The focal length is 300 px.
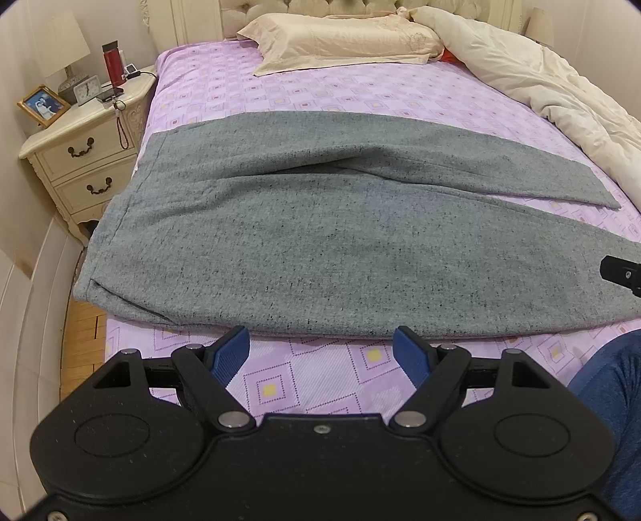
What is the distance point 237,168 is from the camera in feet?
1.097

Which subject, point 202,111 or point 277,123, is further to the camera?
point 202,111

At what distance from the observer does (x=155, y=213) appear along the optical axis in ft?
1.039

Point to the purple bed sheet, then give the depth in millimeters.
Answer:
(321, 100), 506 millimeters

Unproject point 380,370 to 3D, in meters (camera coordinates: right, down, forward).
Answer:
(0.043, 0.083, 0.215)

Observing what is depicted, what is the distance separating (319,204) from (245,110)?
1.009 feet

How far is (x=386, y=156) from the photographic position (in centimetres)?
32.7

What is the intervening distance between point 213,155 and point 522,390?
1.357ft

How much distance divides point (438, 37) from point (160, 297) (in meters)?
1.092

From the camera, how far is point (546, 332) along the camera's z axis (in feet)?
0.739

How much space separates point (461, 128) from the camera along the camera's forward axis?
46.5cm

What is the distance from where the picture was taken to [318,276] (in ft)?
0.871

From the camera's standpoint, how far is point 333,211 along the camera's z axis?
1.020ft

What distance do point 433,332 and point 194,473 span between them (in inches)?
8.50

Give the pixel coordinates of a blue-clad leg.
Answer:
(613, 393)

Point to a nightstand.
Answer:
[76,160]

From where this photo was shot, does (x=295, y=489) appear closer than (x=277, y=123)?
Yes

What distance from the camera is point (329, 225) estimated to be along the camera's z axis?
29.6 cm

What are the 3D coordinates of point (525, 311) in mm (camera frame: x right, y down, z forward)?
(194, 49, 238)

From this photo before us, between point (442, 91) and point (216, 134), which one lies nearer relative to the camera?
point (216, 134)
